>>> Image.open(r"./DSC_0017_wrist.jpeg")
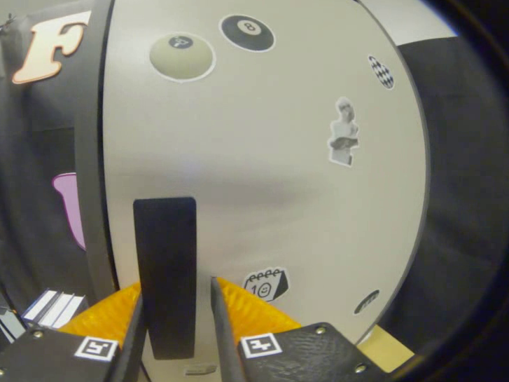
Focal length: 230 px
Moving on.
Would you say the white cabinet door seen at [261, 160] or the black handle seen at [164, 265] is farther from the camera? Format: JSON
{"answer": "white cabinet door"}
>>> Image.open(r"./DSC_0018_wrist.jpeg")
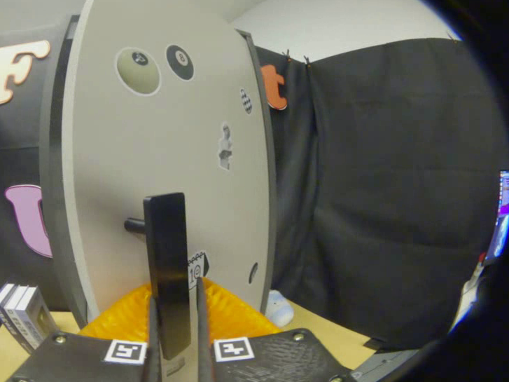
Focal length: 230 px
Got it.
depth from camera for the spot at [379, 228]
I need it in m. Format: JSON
{"answer_m": 0.79}
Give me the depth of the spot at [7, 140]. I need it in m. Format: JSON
{"answer_m": 0.26}
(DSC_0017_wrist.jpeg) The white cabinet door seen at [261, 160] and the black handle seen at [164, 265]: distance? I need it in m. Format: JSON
{"answer_m": 0.09}
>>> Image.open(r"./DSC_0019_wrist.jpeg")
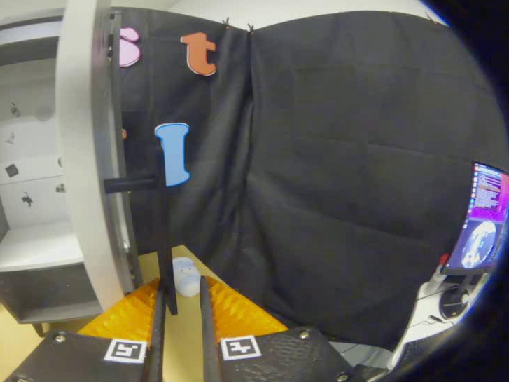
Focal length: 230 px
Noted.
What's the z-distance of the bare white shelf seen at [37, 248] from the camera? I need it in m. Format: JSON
{"answer_m": 0.35}
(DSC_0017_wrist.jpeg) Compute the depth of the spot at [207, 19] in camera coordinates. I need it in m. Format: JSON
{"answer_m": 0.12}
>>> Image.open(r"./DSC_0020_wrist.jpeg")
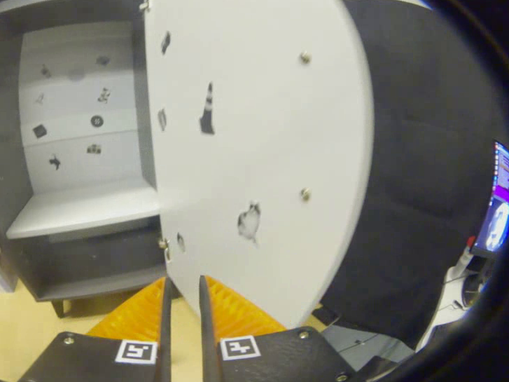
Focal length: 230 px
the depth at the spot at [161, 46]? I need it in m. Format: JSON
{"answer_m": 0.28}
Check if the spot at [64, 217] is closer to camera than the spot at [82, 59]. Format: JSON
{"answer": true}
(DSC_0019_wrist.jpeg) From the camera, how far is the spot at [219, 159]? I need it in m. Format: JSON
{"answer_m": 1.04}
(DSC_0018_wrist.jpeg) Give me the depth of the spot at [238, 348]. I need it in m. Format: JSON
{"answer_m": 0.07}
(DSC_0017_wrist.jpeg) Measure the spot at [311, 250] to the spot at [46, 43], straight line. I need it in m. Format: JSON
{"answer_m": 0.78}
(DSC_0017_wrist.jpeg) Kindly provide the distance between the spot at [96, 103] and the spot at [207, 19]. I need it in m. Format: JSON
{"answer_m": 0.11}
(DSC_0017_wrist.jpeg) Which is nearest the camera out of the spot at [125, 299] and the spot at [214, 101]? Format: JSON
{"answer": "spot at [125, 299]"}
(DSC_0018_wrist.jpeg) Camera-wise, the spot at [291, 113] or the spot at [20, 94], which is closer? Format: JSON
{"answer": "spot at [20, 94]"}
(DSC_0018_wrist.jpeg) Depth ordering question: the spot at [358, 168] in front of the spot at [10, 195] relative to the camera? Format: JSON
{"answer": false}
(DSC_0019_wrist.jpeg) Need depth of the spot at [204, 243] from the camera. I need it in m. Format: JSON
{"answer_m": 1.11}
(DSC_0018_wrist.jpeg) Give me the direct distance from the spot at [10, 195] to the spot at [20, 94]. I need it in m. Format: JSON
{"answer_m": 0.28}
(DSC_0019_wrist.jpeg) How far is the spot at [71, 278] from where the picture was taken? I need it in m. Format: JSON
{"answer_m": 0.49}
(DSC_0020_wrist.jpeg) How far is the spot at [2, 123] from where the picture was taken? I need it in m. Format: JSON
{"answer_m": 0.25}
